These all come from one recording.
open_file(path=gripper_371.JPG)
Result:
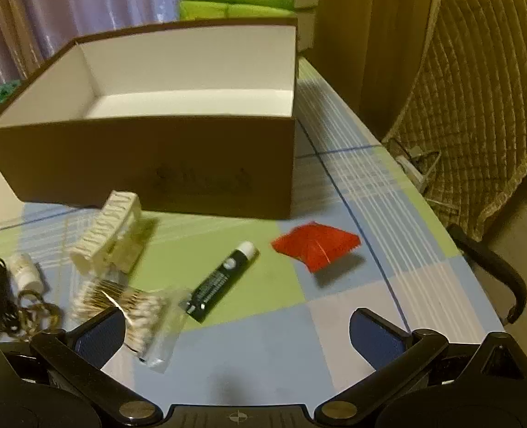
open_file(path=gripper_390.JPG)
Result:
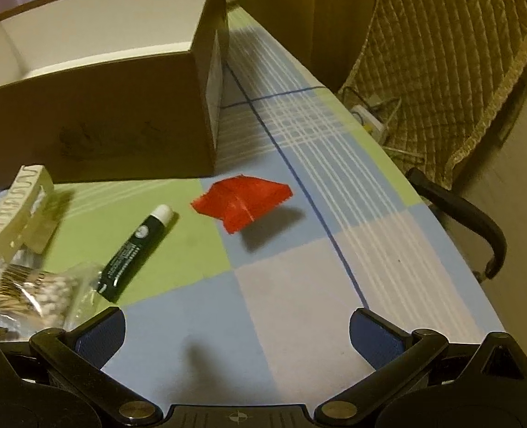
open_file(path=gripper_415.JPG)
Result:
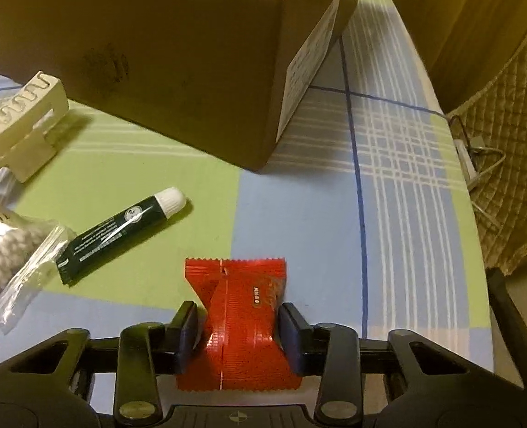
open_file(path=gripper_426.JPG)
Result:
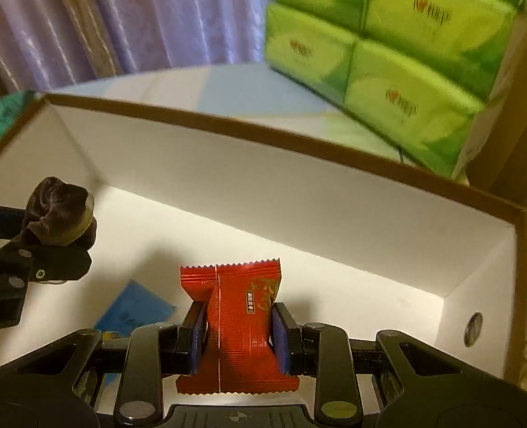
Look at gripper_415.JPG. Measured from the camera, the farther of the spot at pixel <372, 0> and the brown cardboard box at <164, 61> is the spot at pixel <372, 0>.
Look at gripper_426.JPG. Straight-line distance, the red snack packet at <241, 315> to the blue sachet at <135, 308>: 14 cm.
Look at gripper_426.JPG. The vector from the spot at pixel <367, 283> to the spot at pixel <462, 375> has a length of 18 cm.
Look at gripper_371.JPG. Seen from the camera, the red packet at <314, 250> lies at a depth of 26 cm.
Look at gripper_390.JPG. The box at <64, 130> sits 22 cm from the camera.
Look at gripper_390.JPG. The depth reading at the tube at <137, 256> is 23 cm.
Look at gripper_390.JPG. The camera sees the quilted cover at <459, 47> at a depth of 53 cm.
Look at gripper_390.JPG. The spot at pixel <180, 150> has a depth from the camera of 25 cm.
